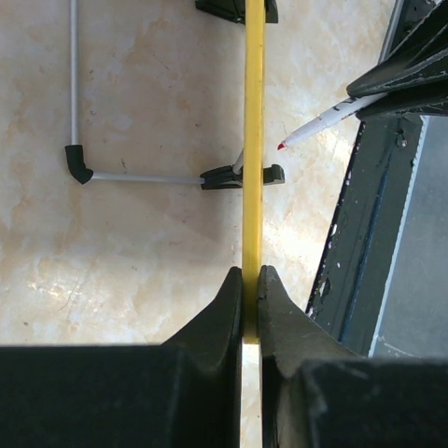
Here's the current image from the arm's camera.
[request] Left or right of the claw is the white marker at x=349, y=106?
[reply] right
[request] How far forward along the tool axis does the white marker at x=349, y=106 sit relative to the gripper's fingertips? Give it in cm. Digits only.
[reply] 13.1
